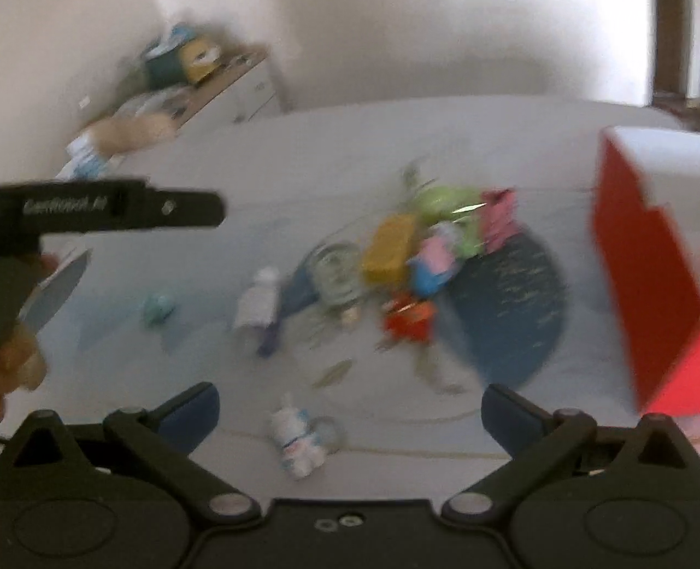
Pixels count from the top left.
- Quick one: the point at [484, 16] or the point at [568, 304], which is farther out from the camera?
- The point at [484, 16]
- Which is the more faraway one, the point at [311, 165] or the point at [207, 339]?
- The point at [311, 165]
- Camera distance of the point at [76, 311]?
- 0.434 m
